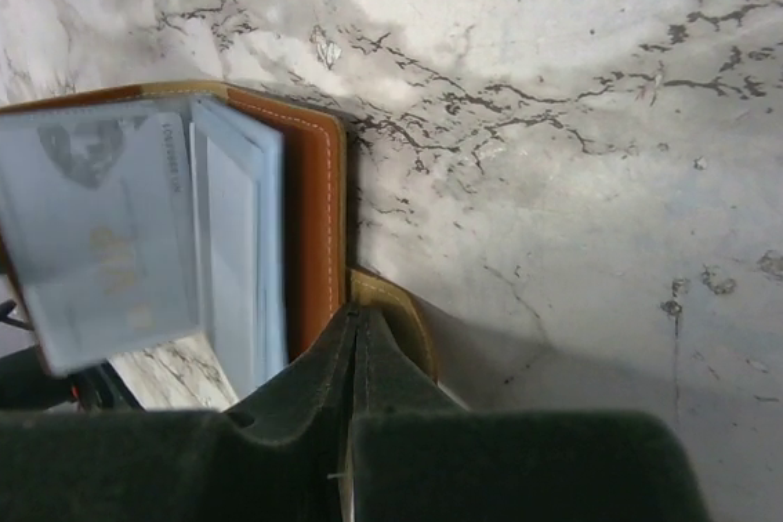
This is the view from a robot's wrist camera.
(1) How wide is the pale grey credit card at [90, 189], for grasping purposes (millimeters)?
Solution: 60mm wide.
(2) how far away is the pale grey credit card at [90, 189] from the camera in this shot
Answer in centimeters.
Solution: Close to 17.3cm.
